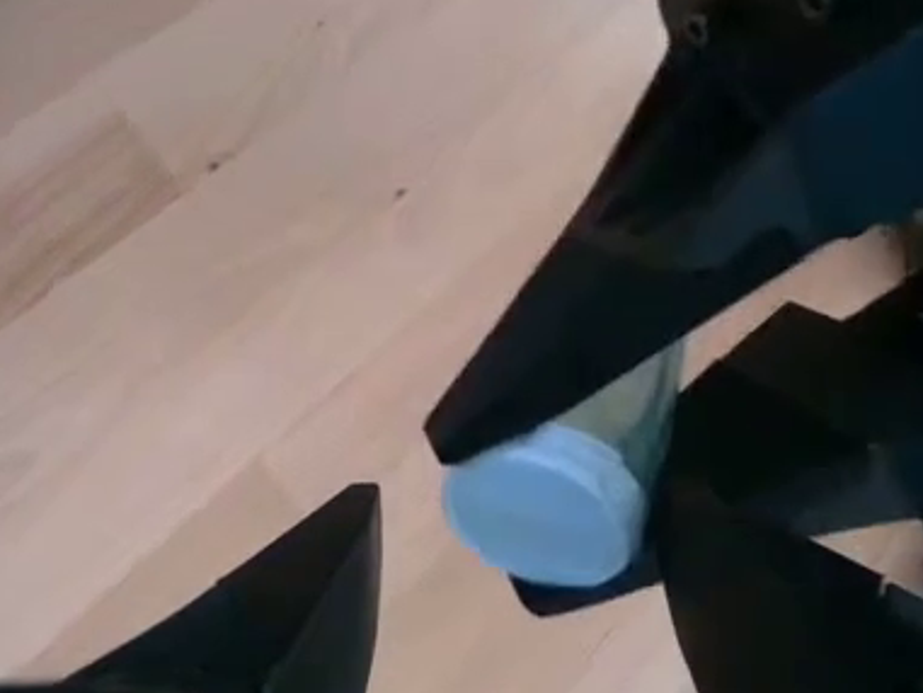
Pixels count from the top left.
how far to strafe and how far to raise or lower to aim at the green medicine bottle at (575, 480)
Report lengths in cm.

right: 0.6cm; up: 1.0cm

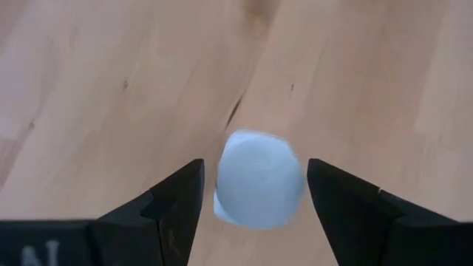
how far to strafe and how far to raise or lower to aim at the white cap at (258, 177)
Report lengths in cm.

left: 0.1cm; down: 0.1cm

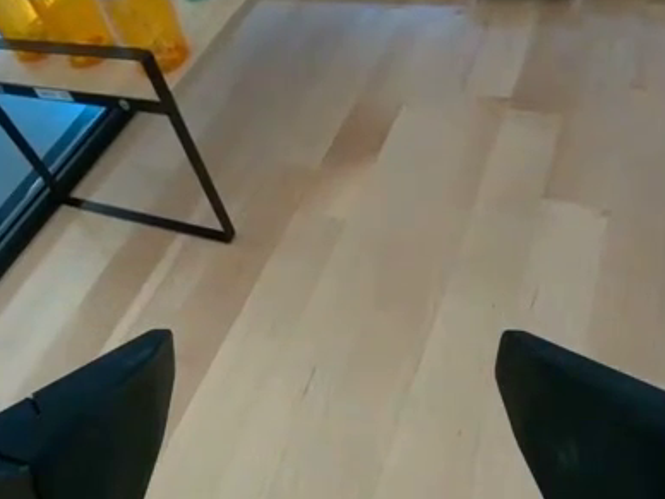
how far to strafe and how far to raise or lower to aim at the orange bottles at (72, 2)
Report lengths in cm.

left: 15.4cm; up: 9.7cm

